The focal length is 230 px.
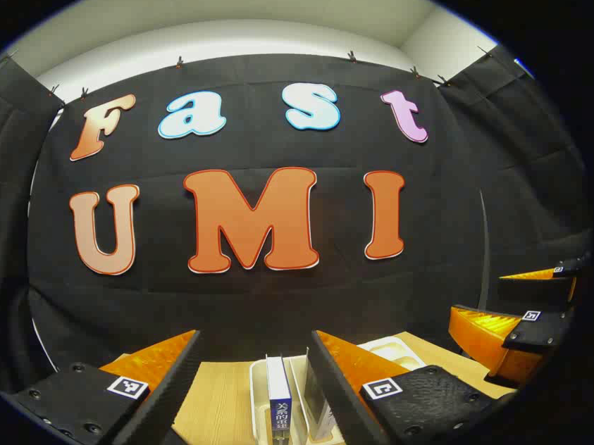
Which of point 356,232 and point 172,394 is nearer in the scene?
point 172,394

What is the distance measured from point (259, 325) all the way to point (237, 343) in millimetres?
105

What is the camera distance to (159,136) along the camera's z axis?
1.858 feet

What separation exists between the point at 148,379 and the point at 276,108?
0.763 m

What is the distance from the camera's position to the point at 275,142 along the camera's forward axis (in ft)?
2.061

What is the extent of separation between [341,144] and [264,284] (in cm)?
54.1

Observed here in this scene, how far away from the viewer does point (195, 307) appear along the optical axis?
0.582 meters

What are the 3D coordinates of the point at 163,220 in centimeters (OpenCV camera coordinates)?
(-37.7, -1.1, 55.8)

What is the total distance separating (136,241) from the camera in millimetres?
537

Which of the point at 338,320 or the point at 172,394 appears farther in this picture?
the point at 338,320

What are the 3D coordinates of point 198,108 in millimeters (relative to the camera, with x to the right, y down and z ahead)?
(-296, -424, 589)

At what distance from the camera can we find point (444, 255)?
65.8 cm

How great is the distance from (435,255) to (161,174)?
3.049 feet

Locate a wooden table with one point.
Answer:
(220, 409)

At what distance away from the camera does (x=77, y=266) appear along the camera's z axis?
19.05 inches

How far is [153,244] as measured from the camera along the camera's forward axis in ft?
1.802

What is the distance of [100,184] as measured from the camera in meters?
0.518

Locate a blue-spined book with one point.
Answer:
(277, 403)
